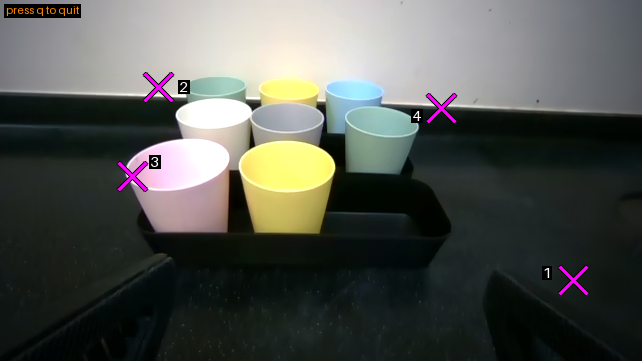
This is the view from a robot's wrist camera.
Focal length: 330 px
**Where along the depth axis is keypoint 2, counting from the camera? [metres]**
0.461 m

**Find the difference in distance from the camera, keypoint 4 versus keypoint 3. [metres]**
0.246 m

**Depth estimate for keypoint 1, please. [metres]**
0.287 m

